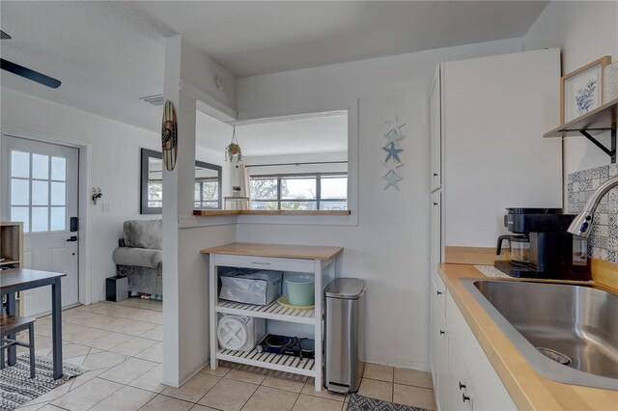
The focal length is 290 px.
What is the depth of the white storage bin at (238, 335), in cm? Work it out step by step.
Edges: (216, 332), (265, 332)
Actual span ~ 37.9 cm
Apparent span = 265 - 216 = 49 px
Distance = focal length * actual span / apparent span = 290 * 37.9 / 49 = 224.3 cm
